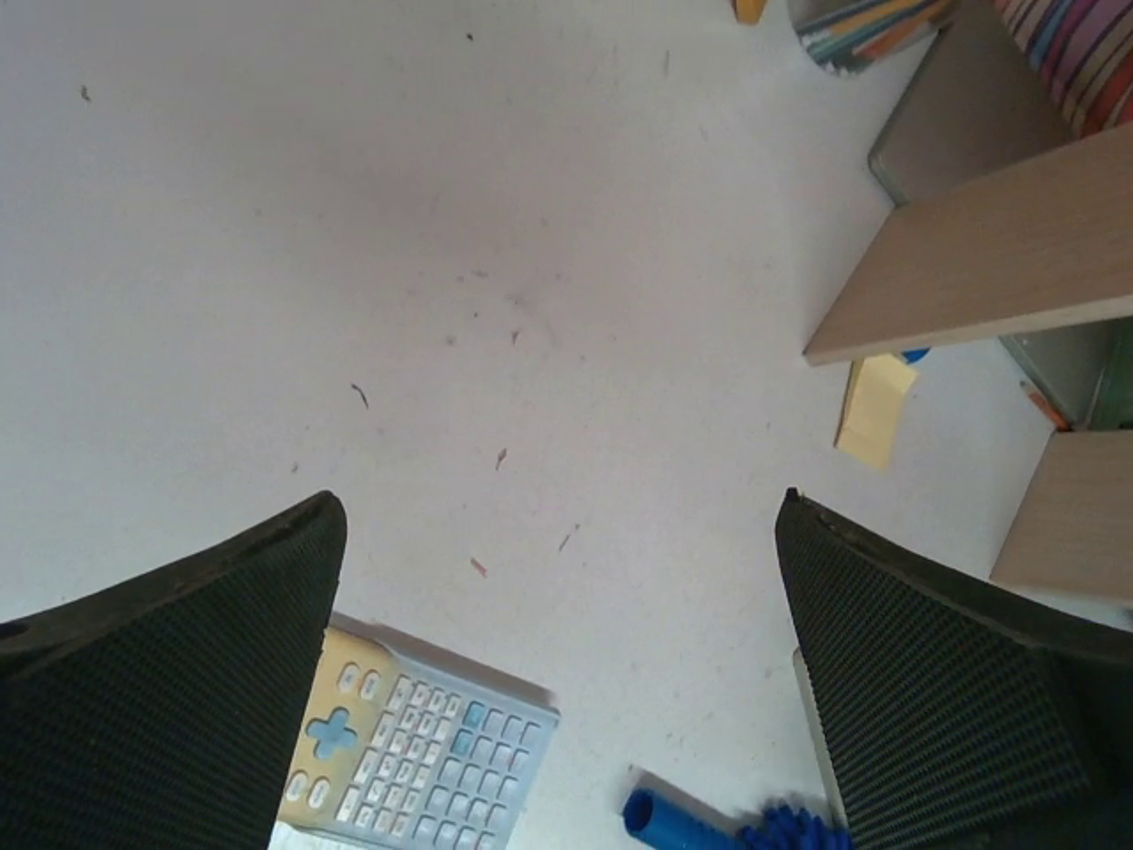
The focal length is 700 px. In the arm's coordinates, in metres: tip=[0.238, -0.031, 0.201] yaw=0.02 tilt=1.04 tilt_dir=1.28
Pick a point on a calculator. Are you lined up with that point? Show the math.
Calculator: pixel (415, 757)
Where the gripper would land if lowered vertically: (363, 493)
Error right in the image: about 0.023 m
Error up in the image: about -0.116 m
Image right, in the arm's axes = (cos(yaw), sin(yaw)) = (cos(0.02), sin(0.02)) = (1.000, 0.020)
Image up, in the arm's axes = (-sin(yaw), cos(yaw)) = (-0.020, 1.000)
Move = error right * image right + error up * image up = 0.023 * (1.000, 0.020) + (-0.116) * (-0.020, 1.000) = (0.025, -0.116) m
New position = tip + move = (0.238, -0.031) + (0.025, -0.116) = (0.263, -0.147) m
Length of the move = sqrt(0.025^2 + (-0.116)^2) = 0.119 m
Lined up (within 0.02 m)? 0.119 >= 0.02, so no
